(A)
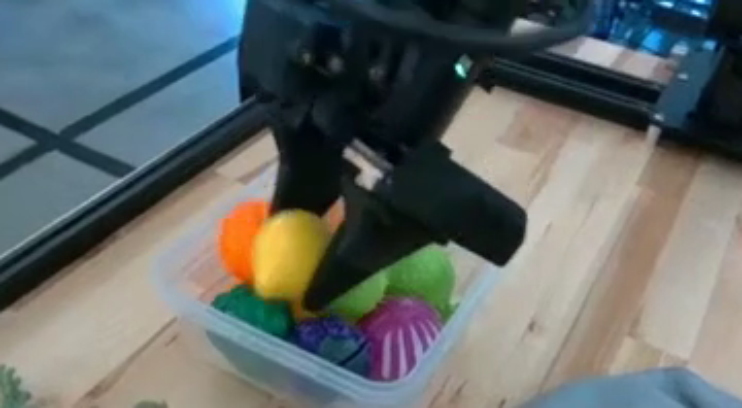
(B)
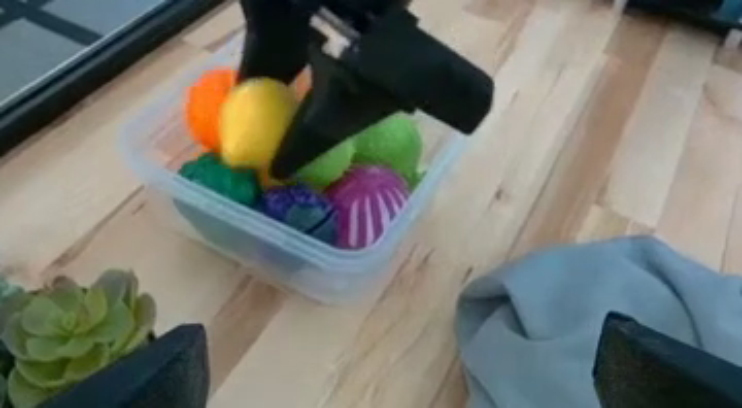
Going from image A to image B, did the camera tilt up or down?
Down.
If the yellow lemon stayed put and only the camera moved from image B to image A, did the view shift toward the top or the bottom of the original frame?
The top.
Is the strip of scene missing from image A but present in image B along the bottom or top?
Bottom.
